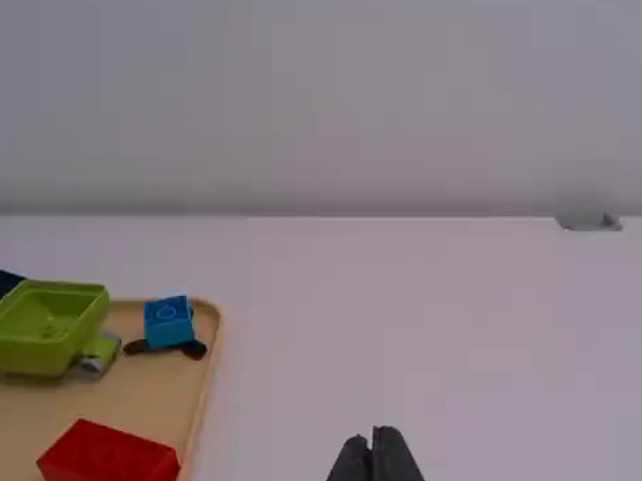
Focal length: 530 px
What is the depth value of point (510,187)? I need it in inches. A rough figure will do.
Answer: Looks like 23 in.
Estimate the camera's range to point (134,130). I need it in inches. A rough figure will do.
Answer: That's 22 in.
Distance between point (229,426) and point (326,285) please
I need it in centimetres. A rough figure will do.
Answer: I'd say 16 cm.
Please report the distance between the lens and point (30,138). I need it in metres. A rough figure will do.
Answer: Roughly 0.57 m.
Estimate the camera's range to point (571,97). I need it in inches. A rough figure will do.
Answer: About 21 in from the camera.
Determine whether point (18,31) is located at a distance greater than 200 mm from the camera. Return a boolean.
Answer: True
